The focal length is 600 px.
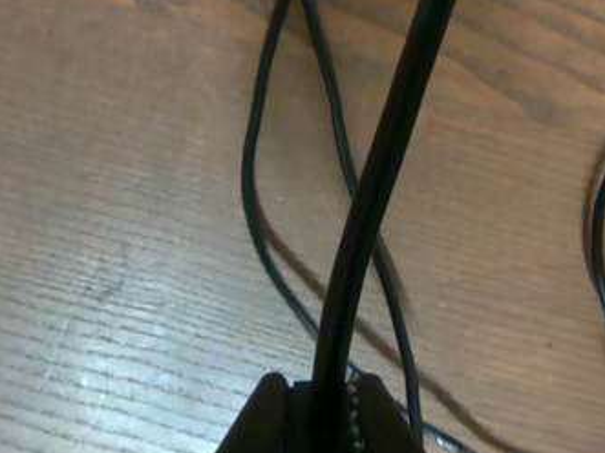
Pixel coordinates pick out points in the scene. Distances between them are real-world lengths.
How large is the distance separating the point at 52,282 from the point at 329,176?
11.4 centimetres

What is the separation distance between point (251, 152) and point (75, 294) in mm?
87

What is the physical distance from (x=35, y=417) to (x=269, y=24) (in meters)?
0.18

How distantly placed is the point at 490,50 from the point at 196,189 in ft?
0.42

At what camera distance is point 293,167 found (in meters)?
0.23

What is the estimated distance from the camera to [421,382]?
248mm

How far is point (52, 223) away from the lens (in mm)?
227

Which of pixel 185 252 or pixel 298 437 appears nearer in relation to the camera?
pixel 298 437

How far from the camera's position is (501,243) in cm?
24.3

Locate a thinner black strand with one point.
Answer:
(249, 179)

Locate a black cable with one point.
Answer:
(401, 106)

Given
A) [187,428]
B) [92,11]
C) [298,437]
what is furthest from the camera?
[187,428]

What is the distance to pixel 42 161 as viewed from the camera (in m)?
0.22

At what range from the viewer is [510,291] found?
246 millimetres

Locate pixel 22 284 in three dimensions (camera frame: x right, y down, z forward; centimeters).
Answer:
(-10.6, 2.2, 22.9)

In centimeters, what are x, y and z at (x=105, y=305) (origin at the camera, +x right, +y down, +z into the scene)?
(-7.6, 3.0, 23.3)

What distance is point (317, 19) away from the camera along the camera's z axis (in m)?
0.23

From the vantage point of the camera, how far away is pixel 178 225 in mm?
231

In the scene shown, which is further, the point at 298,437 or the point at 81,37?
the point at 81,37
